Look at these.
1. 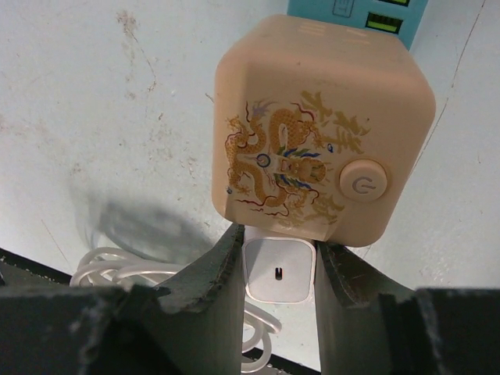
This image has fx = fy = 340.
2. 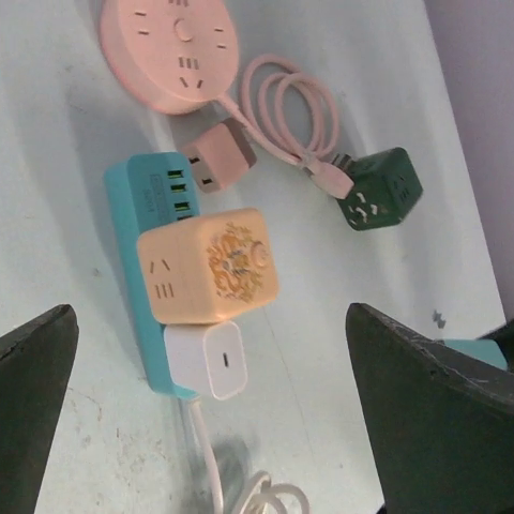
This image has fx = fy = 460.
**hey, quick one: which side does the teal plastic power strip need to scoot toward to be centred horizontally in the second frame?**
right

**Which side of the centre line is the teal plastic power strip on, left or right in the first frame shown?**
right

